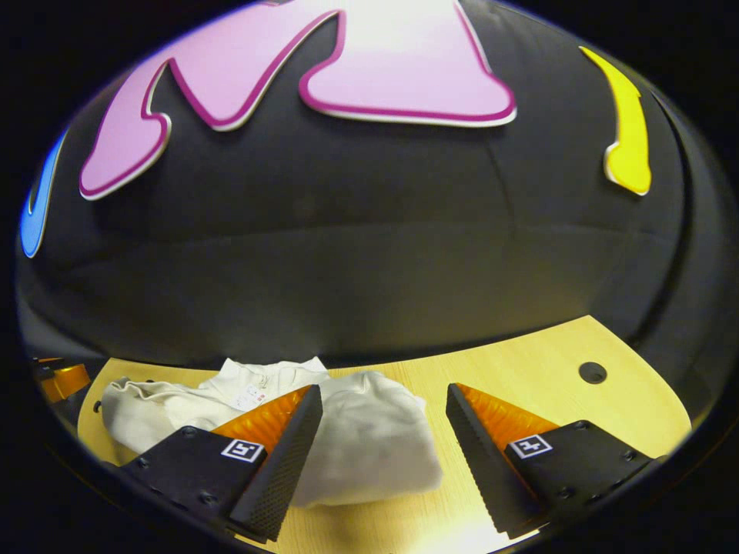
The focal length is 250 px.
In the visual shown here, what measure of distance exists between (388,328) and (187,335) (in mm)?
283

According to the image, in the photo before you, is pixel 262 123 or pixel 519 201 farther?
pixel 519 201

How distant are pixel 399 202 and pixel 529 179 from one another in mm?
133

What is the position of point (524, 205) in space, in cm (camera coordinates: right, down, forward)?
(15.3, -8.2, 20.1)

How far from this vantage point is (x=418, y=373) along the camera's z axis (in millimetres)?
311

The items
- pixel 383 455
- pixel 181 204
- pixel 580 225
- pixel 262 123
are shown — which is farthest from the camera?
pixel 580 225

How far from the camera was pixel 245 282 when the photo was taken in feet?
0.720

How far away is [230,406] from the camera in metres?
0.245

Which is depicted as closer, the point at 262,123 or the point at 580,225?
the point at 262,123

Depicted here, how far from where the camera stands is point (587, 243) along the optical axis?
0.814 ft

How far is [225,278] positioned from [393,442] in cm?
24.8

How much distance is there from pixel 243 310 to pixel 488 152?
298mm

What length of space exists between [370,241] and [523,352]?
309 mm

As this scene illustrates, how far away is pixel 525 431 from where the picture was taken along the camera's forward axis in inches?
2.68

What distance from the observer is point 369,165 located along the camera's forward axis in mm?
163

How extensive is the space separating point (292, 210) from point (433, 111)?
0.135m

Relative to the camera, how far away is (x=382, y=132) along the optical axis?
0.480 ft

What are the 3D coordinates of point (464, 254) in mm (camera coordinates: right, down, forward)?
(95, -26, 232)

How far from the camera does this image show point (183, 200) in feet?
0.491

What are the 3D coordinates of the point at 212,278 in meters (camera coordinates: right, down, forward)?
(-0.157, 0.000, 0.210)

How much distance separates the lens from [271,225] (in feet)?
0.604

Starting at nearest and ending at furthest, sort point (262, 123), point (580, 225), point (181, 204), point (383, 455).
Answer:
point (262, 123) < point (181, 204) < point (383, 455) < point (580, 225)
